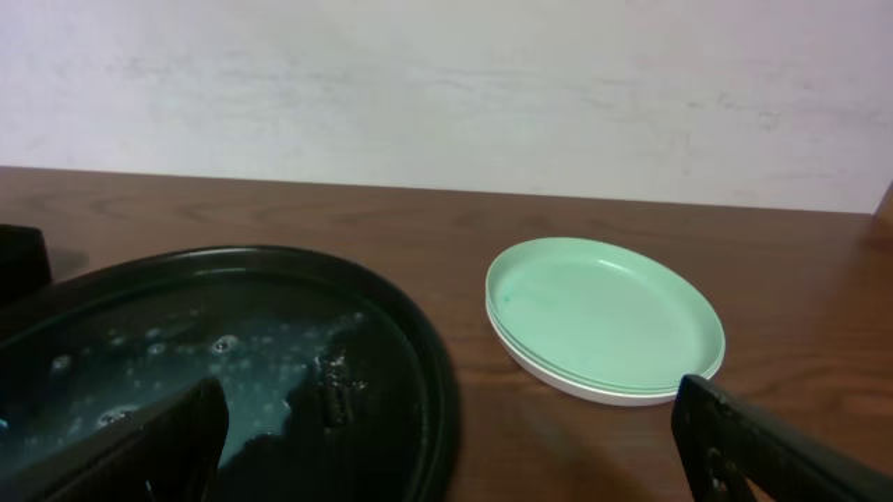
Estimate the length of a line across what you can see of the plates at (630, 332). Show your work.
Real span ≈ 17.9 cm
Edges: (486, 284), (721, 362)
Span in the image = √((721 - 486)² + (362 - 284)²) = 248 px
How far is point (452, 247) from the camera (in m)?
0.49
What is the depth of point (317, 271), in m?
0.42
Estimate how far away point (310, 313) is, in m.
0.38
